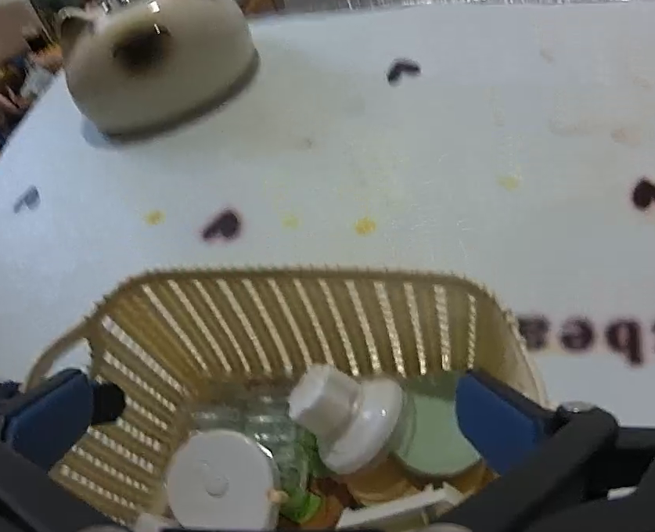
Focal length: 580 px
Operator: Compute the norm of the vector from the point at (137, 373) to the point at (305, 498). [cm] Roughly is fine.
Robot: 10 cm
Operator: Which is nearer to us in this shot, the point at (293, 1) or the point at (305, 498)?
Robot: the point at (305, 498)
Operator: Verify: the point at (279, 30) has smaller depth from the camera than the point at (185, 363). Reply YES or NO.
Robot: NO
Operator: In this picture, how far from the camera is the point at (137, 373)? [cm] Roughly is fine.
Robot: 28 cm
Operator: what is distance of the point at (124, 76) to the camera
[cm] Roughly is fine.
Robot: 45 cm
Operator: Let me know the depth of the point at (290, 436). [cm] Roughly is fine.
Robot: 28 cm
